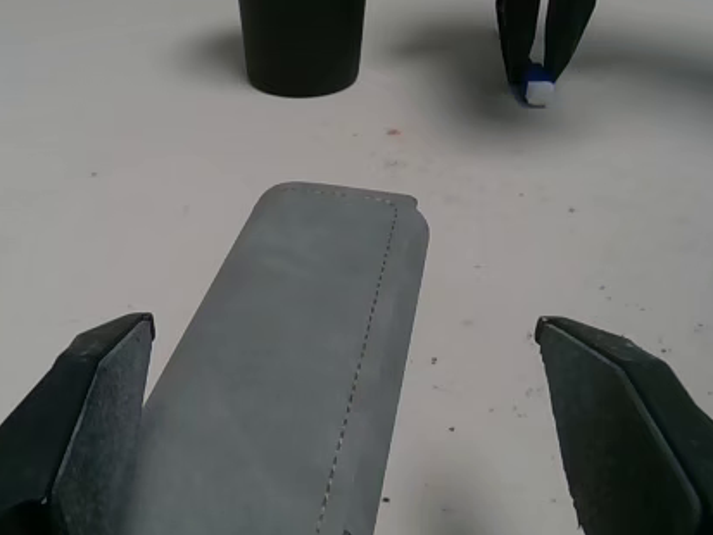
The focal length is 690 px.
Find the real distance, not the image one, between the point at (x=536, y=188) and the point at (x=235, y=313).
Around 15.6 cm.
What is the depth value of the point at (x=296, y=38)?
Approximately 33.5 cm.
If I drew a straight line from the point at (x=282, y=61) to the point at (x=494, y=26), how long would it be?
Looks like 17.4 cm.
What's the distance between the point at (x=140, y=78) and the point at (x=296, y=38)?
About 9.5 cm apart.
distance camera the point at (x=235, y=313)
18.4 cm or so.
